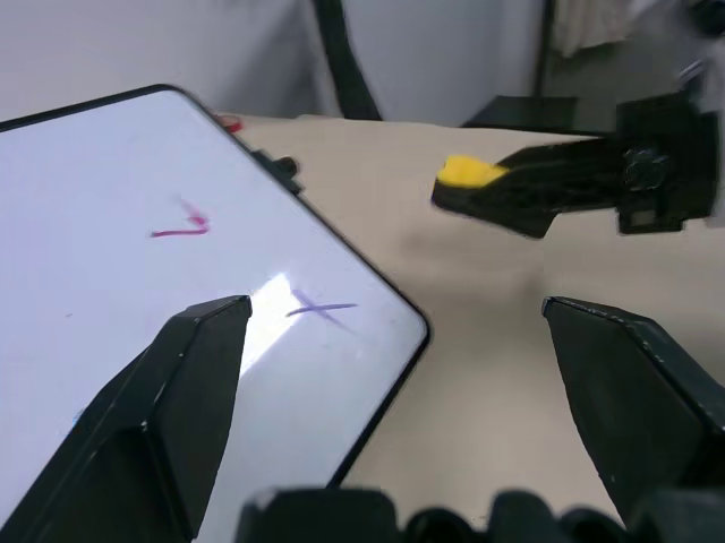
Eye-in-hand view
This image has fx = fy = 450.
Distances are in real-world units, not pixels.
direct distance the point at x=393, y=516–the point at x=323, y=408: 5.7 inches
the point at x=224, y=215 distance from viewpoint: 8.4 inches
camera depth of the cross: 8.4 inches
